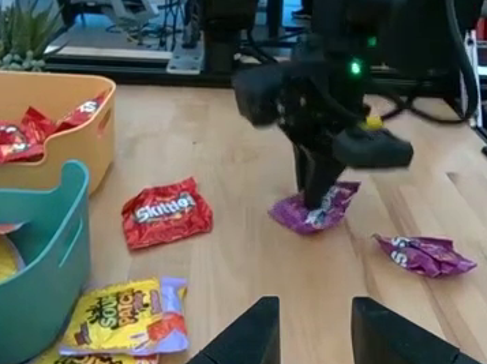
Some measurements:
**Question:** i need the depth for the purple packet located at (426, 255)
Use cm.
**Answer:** Approximately 37.0 centimetres.

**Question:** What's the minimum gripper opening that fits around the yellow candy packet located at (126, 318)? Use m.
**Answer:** Looks like 0.072 metres.

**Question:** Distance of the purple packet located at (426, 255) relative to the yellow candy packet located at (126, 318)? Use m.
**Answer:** Somewhere around 0.240 metres.

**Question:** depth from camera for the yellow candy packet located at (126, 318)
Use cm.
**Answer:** I'd say 29.5 centimetres.

